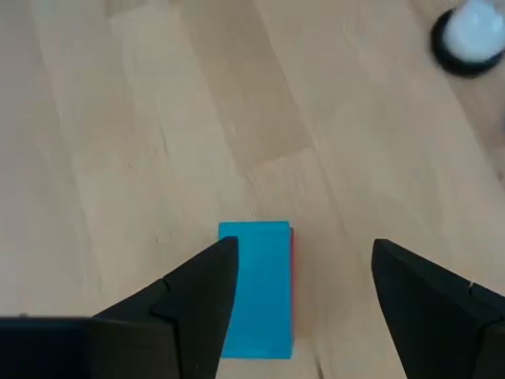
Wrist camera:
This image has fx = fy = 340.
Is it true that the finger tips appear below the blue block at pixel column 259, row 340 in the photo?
no

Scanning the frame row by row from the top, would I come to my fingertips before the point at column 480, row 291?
yes

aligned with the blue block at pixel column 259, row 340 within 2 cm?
no

